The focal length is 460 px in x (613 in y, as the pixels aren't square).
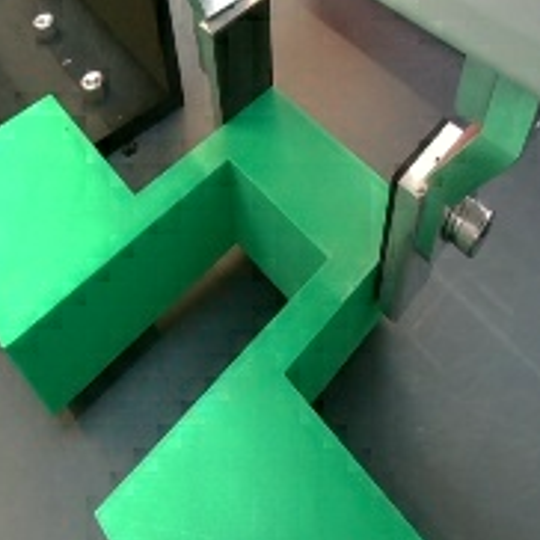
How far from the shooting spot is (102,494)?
134 millimetres

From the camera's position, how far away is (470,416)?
0.456ft

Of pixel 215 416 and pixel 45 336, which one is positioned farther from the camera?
pixel 45 336

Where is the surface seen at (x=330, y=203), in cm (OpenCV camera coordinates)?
(1.9, -1.5, 14.3)

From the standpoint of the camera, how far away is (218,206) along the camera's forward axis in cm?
16.1

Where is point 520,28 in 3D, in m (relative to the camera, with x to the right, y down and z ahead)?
(0.035, -0.025, 0.064)

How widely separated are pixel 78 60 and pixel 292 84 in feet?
0.333

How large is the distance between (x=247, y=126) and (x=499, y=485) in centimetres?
11.7

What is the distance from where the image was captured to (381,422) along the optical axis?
0.140 meters

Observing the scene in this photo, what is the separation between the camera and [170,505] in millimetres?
102

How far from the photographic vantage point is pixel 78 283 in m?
0.132

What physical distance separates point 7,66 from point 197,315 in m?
0.144

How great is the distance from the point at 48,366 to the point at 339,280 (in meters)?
0.087

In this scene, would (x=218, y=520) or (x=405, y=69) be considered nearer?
(x=218, y=520)

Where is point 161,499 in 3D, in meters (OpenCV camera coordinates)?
(-0.024, 0.039, 0.102)

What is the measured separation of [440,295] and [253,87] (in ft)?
0.281

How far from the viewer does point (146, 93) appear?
213mm

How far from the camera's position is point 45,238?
14.0 cm

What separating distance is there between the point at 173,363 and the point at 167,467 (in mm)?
50

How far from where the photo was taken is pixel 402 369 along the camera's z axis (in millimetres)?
148

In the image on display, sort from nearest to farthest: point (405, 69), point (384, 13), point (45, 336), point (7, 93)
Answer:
point (45, 336), point (7, 93), point (405, 69), point (384, 13)

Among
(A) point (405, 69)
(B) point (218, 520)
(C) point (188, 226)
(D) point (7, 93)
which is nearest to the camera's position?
(B) point (218, 520)

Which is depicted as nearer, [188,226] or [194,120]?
[188,226]
